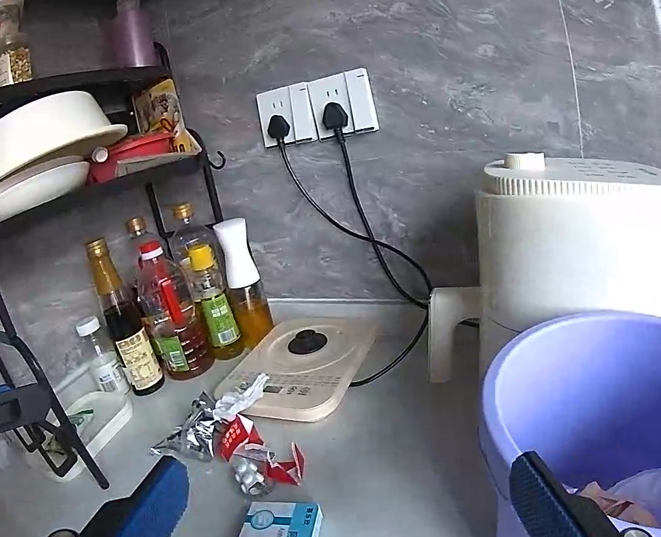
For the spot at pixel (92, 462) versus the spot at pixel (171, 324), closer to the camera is the spot at pixel (92, 462).
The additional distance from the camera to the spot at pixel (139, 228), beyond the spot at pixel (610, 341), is 39.1 centimeters.
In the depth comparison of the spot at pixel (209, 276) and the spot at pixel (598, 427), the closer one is the spot at pixel (598, 427).
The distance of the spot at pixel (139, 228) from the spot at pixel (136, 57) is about 28.7 centimeters.
